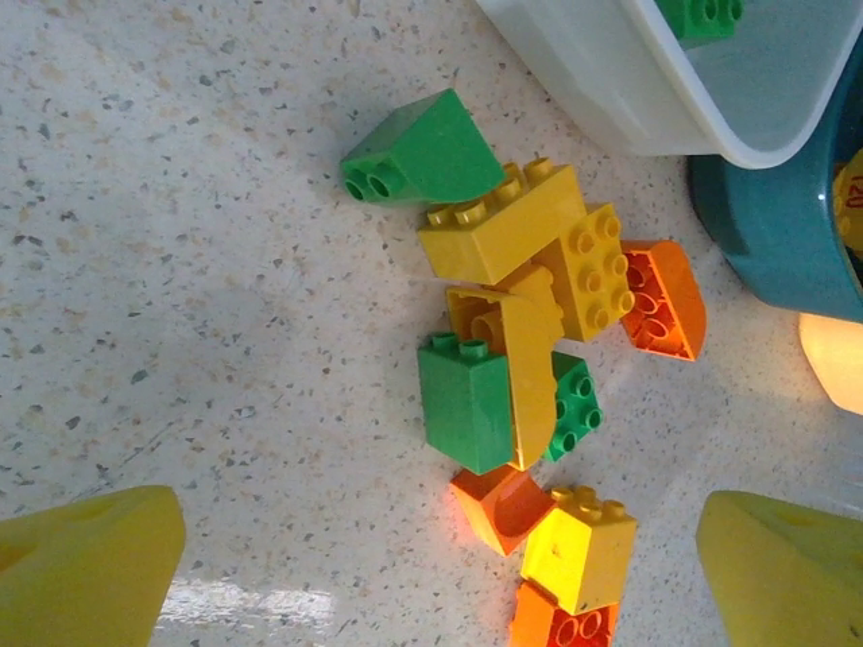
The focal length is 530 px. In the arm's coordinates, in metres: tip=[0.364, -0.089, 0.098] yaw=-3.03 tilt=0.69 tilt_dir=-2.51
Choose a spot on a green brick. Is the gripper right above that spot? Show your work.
Green brick: pixel (426, 155)
Where the gripper would land: (278, 397)
Error right in the image ≈ 0.033 m
Error up in the image ≈ 0.072 m
Image right, in the arm's axes = (cos(yaw), sin(yaw)) = (cos(-3.03), sin(-3.03)) = (-0.994, -0.111)
Image up, in the arm's axes = (-sin(yaw), cos(yaw)) = (0.111, -0.994)
Move = error right × image right + error up × image up = 0.033 × (-0.994, -0.111) + 0.072 × (0.111, -0.994) = (-0.025, -0.075) m
Target = tip + move = (0.364, -0.089) + (-0.025, -0.075) = (0.339, -0.164) m
Length of the move = √((-0.025)² + (-0.075)²) = 0.079 m
Lined up (within 0.02 m)? 0.079 ≥ 0.02, so no
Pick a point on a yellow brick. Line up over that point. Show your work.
Yellow brick: pixel (475, 241)
Where the gripper would land: (278, 397)
Error right in the image ≈ 0.051 m
Error up in the image ≈ 0.049 m
Image right, in the arm's axes = (cos(yaw), sin(yaw)) = (cos(-3.03), sin(-3.03)) = (-0.994, -0.111)
Image up, in the arm's axes = (-sin(yaw), cos(yaw)) = (0.111, -0.994)
Move = error right × image right + error up × image up = 0.051 × (-0.994, -0.111) + 0.049 × (0.111, -0.994) = (-0.045, -0.054) m
Target = tip + move = (0.364, -0.089) + (-0.045, -0.054) = (0.319, -0.143) m
Length of the move = √((-0.045)² + (-0.054)²) = 0.070 m
Lined up to begin with (within 0.02 m)? 0.070 ≥ 0.02, so no
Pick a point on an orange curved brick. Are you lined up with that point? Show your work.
Orange curved brick: pixel (666, 322)
Where the gripper would land: (278, 397)
Error right in the image ≈ 0.166 m
Error up in the image ≈ 0.014 m
Image right, in the arm's axes = (cos(yaw), sin(yaw)) = (cos(-3.03), sin(-3.03)) = (-0.994, -0.111)
Image up, in the arm's axes = (-sin(yaw), cos(yaw)) = (0.111, -0.994)
Move = error right × image right + error up × image up = 0.166 × (-0.994, -0.111) + 0.014 × (0.111, -0.994) = (-0.163, -0.032) m
Target = tip + move = (0.364, -0.089) + (-0.163, -0.032) = (0.201, -0.121) m
Length of the move = √((-0.163)² + (-0.032)²) = 0.166 m
Lined up (within 0.02 m)? 0.166 ≥ 0.02, so no
